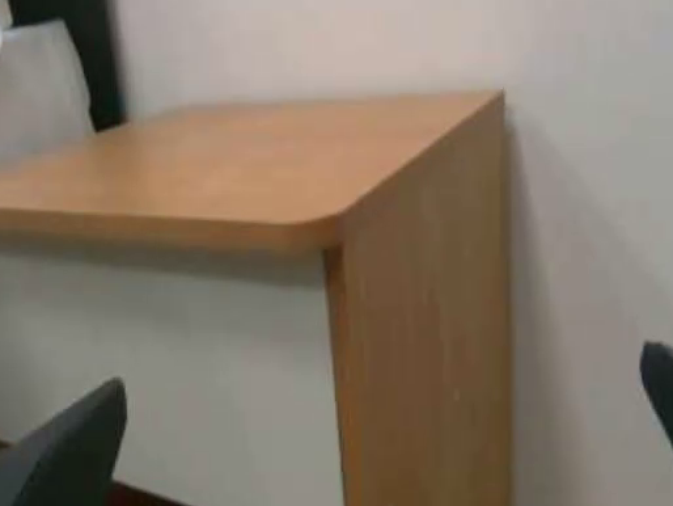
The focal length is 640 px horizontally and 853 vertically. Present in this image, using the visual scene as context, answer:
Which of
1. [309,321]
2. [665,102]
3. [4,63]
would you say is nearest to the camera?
[309,321]

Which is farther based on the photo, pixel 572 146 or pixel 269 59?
pixel 269 59

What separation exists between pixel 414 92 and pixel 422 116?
0.374 ft

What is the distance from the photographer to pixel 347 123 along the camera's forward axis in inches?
21.20

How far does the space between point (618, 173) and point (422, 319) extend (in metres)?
0.250

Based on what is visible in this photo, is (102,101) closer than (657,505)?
No

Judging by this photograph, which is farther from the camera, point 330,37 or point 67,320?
point 330,37

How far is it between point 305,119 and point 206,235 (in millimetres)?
268

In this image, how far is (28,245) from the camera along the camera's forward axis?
44.8cm

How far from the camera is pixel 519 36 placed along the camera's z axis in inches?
22.80

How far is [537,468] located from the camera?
665 millimetres

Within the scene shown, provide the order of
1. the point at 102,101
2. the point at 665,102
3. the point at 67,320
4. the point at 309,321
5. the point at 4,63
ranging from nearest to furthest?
the point at 309,321, the point at 67,320, the point at 665,102, the point at 4,63, the point at 102,101

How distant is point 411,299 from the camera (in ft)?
1.345

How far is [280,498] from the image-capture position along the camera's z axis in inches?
15.49

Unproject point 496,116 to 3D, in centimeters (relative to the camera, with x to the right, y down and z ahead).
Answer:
(14.0, -8.9, 56.3)

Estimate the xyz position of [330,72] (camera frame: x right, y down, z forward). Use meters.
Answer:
(-0.006, -0.140, 0.675)

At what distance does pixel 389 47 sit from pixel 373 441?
0.358 metres

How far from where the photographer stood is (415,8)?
0.618 m

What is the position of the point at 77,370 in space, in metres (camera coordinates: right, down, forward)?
(-0.189, 0.065, 0.459)

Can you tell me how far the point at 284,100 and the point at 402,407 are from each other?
1.232ft

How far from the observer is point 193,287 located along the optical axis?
38.4 cm

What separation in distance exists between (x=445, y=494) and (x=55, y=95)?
21.44 inches

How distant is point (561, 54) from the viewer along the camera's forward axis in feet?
1.855
